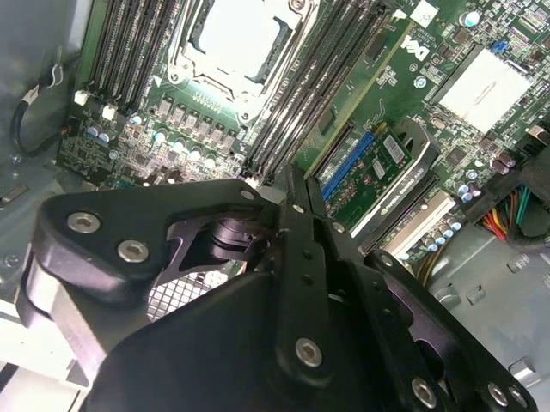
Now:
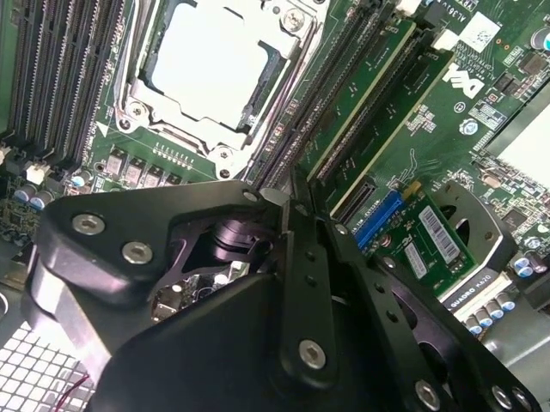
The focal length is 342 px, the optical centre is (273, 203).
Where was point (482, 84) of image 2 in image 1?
[428, 50]
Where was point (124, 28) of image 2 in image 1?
[180, 6]
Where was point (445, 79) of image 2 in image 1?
[402, 46]
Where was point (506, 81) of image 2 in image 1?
[444, 49]
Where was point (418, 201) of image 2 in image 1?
[384, 134]
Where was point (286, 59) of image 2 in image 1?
[292, 30]
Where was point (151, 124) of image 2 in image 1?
[194, 76]
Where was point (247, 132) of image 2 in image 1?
[263, 83]
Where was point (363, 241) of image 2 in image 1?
[347, 168]
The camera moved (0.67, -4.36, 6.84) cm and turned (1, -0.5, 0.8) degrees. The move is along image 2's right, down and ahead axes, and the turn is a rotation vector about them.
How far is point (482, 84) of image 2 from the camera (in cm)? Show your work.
In image 1: (428, 50)
Lens distortion: small
With the camera's turn undone = (428, 50) rotated by (-1, 0.5, -0.8) degrees = (428, 54)
Parallax in x = 428 - 482 = -54 px
Pixels from centre = 428 - 273 = 155 px
Depth = (focal length × move right - pixels from centre × move ahead) / parallax = (342 × 0.67 - 155 × 6.84) / (-54) = (229.14 - 1060.2) / (-54) = -831.06 / (-54) = 15.4 cm
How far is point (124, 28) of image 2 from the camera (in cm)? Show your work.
In image 1: (180, 6)
Lens distortion: small
With the camera's turn undone = (180, 6) rotated by (-1, 0.5, -0.8) degrees = (181, 16)
Parallax in x = 181 - 124 = 57 px
Pixels from centre = 181 - 273 = -92 px
Depth = (focal length × move right - pixels from centre × move ahead) / parallax = (342 × 0.67 - (-92) × 6.84) / 57 = (229.14 - (-629.28)) / 57 = 858.42 / 57 = 15.1 cm
